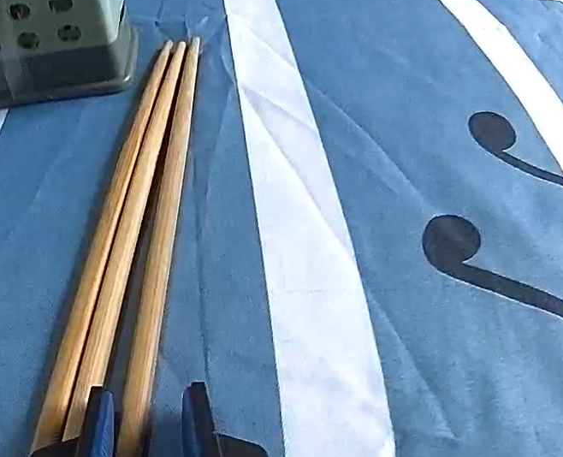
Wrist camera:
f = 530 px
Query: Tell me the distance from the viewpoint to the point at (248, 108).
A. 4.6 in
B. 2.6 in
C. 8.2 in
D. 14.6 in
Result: C. 8.2 in
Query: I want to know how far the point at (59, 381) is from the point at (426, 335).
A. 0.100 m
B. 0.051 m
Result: A. 0.100 m
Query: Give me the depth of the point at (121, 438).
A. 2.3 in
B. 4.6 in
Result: B. 4.6 in
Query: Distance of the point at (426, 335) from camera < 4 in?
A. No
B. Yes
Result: A. No
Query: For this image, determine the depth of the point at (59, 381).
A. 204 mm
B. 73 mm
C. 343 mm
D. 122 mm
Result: D. 122 mm
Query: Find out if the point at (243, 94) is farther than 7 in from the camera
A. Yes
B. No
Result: A. Yes
